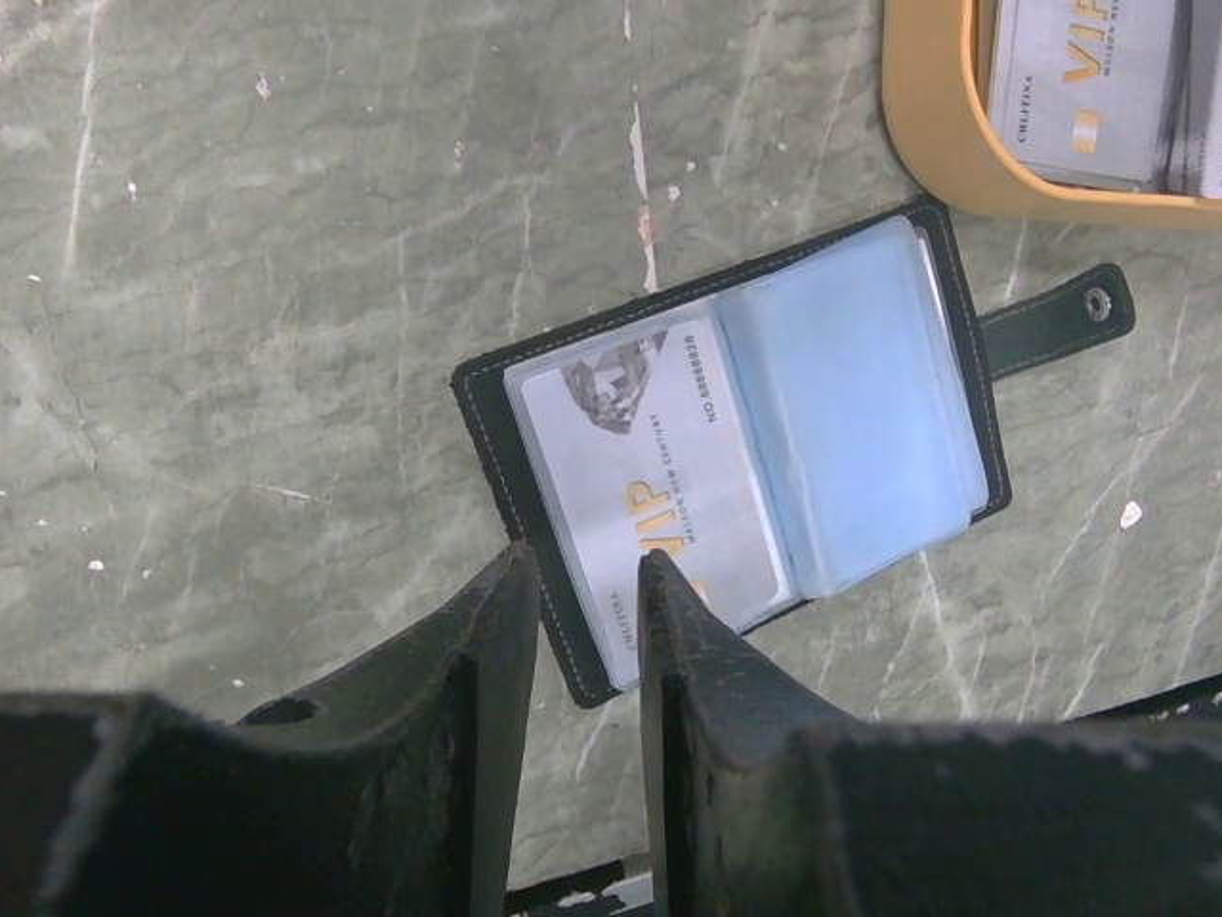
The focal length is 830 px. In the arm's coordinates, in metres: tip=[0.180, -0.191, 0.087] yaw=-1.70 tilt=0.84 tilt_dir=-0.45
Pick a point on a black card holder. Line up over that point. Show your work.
Black card holder: at (1079, 314)
Where the gripper would land: (507, 502)
Offset right in the picture ≈ 0.192 m
Offset up in the picture ≈ 0.055 m
Picture right, in the arm's axes = (cos(yaw), sin(yaw)) = (cos(-1.70), sin(-1.70)) = (-0.129, -0.992)
Picture up, in the arm's axes = (-sin(yaw), cos(yaw)) = (0.992, -0.129)
Move = offset right × picture right + offset up × picture up = 0.192 × (-0.129, -0.992) + 0.055 × (0.992, -0.129) = (0.030, -0.198) m
Target = tip + move = (0.180, -0.191) + (0.030, -0.198) = (0.210, -0.389) m
Length of the move = √(0.030² + (-0.198)²) = 0.200 m
Already lined up (within 0.02 m)? 0.200 ≥ 0.02, so no
